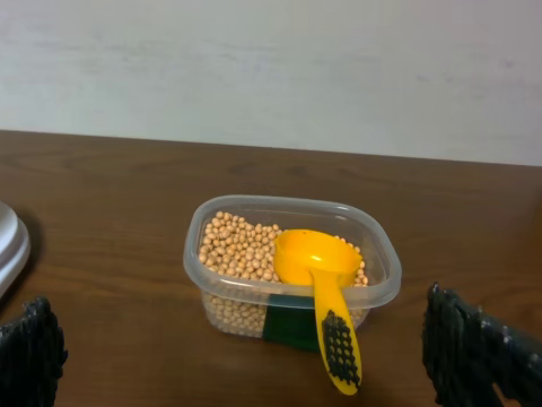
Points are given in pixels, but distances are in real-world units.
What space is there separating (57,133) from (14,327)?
1.984ft

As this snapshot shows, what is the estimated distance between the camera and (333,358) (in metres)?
0.191

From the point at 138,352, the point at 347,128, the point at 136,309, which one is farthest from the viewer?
the point at 347,128

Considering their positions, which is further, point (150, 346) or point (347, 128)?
point (347, 128)

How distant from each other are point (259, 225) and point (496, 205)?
1.297 ft

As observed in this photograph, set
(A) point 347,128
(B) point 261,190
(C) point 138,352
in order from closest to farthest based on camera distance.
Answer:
1. (C) point 138,352
2. (B) point 261,190
3. (A) point 347,128

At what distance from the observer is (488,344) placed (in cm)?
7.7

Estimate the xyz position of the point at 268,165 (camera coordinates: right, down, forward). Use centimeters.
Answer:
(-0.6, -5.9, 57.1)

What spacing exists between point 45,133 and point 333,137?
0.484m

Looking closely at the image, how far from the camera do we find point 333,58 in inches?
22.25

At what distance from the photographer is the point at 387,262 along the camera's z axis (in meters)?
0.286

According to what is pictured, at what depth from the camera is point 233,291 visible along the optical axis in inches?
9.58

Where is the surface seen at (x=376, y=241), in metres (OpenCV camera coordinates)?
(0.085, 0.031, 0.309)

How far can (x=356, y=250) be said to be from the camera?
0.327 meters

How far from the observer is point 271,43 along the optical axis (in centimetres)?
54.4

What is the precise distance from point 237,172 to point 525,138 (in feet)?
1.658

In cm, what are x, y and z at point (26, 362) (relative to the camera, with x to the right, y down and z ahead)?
(-5.3, 3.5, 7.5)

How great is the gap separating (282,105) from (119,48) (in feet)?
0.869

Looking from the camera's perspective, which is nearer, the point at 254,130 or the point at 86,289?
the point at 86,289

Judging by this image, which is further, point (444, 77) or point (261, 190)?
point (444, 77)

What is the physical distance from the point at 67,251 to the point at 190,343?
0.167 meters

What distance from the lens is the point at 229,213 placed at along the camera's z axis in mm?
327

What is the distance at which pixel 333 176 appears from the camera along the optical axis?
564 mm
